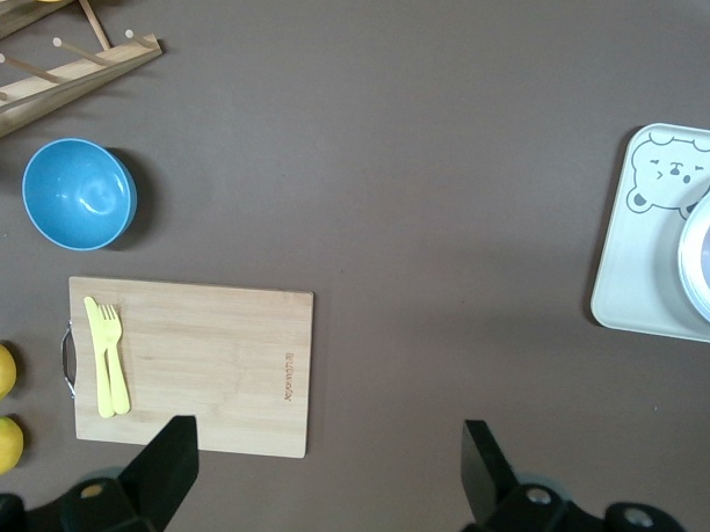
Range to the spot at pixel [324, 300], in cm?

~61.0 centimetres

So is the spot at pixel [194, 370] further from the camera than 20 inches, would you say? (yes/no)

yes

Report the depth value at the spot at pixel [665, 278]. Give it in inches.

~23.2 inches

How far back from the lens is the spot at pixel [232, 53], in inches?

~22.4 inches

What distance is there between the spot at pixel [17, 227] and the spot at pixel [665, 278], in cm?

~87.2 centimetres

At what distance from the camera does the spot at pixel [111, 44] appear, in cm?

~57.1 centimetres

